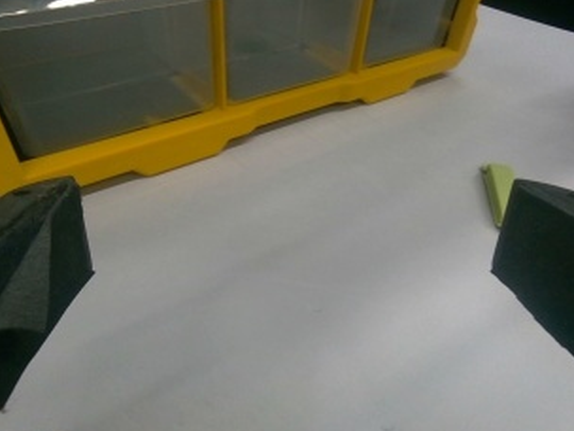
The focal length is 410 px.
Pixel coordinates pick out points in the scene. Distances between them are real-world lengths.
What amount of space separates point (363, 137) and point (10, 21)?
223 mm

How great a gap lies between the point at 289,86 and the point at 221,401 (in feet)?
0.72

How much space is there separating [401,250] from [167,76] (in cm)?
16.1

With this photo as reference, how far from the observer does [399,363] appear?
0.548 feet

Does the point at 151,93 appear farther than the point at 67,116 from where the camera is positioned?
Yes

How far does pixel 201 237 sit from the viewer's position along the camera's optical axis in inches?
8.40

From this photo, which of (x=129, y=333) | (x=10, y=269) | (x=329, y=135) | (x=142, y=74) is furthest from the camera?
(x=329, y=135)

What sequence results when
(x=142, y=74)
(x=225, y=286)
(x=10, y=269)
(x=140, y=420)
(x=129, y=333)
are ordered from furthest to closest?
(x=142, y=74) > (x=225, y=286) > (x=129, y=333) > (x=140, y=420) > (x=10, y=269)

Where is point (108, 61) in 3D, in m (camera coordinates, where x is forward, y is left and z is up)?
(0.205, 0.091, 0.078)

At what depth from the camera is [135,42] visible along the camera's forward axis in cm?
20.8

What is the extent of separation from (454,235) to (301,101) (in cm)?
14.3

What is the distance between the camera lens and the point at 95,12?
182mm

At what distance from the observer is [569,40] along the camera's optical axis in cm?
52.5

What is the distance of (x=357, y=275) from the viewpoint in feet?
0.66

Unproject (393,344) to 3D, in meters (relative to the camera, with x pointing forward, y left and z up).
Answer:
(0.174, -0.045, -0.055)

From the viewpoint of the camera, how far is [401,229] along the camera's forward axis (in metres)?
0.23

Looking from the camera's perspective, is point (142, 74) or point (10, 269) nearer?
point (10, 269)

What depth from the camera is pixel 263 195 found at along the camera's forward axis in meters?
0.24

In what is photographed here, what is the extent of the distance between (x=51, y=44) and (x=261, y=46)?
12.2cm

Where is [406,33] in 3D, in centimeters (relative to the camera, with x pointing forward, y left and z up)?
(34.3, -9.9, 15.1)

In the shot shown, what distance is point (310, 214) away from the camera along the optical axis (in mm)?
235

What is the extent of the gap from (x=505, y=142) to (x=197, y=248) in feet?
0.81

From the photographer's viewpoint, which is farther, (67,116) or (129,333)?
(67,116)
